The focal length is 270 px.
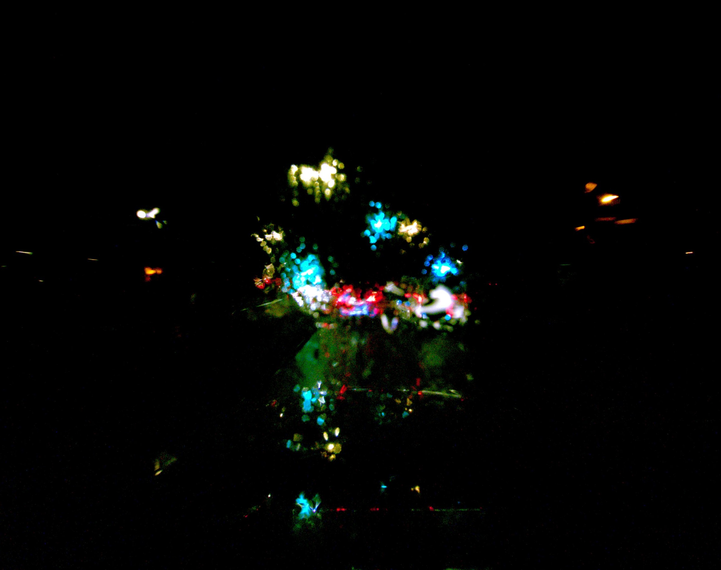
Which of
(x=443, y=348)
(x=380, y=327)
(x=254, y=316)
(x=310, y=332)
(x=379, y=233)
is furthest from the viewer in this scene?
(x=379, y=233)

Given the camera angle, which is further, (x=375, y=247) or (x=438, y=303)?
(x=375, y=247)

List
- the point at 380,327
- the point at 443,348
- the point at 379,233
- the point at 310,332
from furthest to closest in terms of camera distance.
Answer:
the point at 379,233 > the point at 380,327 > the point at 310,332 > the point at 443,348

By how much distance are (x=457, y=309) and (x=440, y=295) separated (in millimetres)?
713

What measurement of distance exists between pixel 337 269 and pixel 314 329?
197 feet

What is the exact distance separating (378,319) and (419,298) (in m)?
2.37

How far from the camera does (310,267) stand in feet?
52.4

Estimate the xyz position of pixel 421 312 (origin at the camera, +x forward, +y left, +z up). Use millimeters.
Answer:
(8386, -1747, -892)

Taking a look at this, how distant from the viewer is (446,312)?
838 centimetres

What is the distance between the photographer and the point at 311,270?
52.6 ft

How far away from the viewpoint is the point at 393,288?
53.6 m

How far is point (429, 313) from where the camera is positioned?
8.40 meters

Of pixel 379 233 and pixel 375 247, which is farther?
pixel 375 247

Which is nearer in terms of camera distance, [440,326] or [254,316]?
[440,326]

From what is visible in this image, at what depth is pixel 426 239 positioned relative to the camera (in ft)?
56.1

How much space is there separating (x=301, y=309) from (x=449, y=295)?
12.2 metres

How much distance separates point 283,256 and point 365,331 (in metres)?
24.7

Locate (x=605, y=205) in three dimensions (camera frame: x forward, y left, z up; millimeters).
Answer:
(13637, -12127, 3882)

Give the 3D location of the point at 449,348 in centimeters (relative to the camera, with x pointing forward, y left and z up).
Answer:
(837, -261, -198)

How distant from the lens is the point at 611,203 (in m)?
13.5

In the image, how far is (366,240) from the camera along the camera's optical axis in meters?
59.3

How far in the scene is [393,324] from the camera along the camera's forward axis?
11.0m

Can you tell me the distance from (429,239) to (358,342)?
9392 mm
